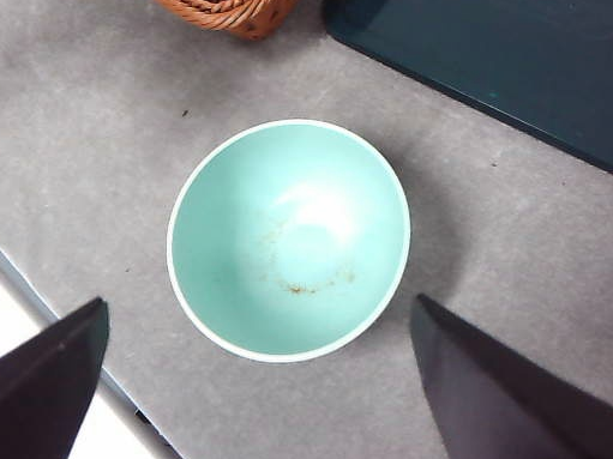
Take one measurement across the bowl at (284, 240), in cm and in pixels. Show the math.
True size ~ 11.9 cm
Opposite edges: (289, 120), (289, 362)
Size in the image = 362 - 120 = 242 px
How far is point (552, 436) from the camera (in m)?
0.072
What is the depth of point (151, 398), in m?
0.305
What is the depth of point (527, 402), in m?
0.078
